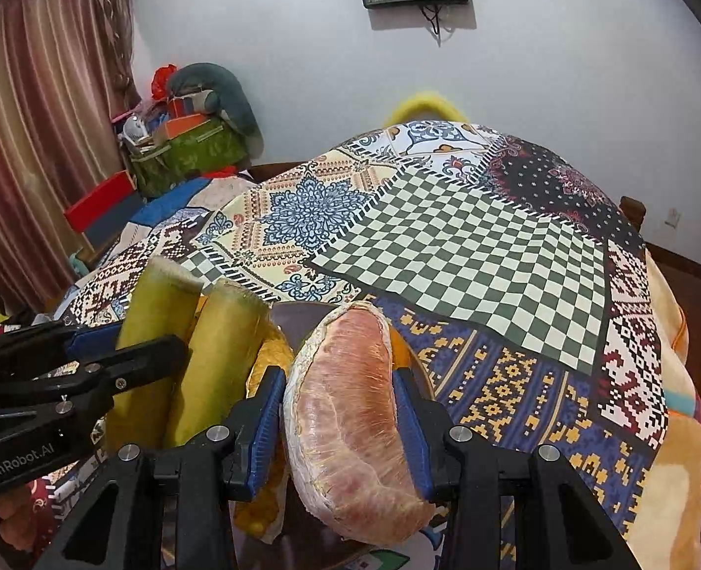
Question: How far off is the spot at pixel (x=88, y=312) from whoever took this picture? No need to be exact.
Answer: 0.29 metres

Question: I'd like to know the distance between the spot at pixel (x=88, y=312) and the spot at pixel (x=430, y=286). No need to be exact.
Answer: 0.41 metres

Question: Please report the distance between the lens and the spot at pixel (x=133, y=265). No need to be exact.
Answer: 0.32 metres

